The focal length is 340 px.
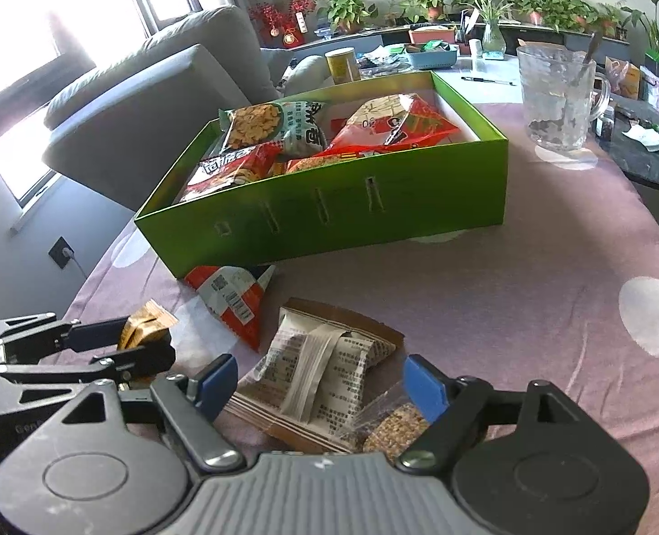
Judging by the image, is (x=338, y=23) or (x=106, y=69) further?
(x=338, y=23)

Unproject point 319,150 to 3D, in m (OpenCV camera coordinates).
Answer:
(-0.010, -0.118, 0.326)

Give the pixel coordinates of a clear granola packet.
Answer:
[395, 432]

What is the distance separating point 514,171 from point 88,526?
0.344 metres

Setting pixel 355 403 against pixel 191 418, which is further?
pixel 355 403

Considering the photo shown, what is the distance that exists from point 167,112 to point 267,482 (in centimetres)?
66.4

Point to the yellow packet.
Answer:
(145,326)

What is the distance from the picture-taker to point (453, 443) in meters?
0.061

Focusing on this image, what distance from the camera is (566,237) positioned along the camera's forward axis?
20.3 cm

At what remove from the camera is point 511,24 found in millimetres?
1586

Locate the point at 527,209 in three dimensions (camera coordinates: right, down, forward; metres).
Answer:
(0.157, -0.048, 0.233)

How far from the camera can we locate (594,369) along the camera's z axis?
0.445 ft

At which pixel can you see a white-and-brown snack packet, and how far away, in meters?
[317,377], 0.143 meters

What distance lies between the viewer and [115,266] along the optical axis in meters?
0.334

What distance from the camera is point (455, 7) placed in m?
1.679

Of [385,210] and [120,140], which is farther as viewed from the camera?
[120,140]

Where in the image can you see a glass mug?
(561, 102)

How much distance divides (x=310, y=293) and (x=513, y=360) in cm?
13.7

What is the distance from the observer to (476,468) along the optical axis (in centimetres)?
4.9

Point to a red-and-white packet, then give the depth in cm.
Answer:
(235, 300), 20.1 cm

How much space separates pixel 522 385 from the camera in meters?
0.146

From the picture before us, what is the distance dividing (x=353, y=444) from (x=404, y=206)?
0.505ft

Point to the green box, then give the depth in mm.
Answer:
[339,210], 226 mm
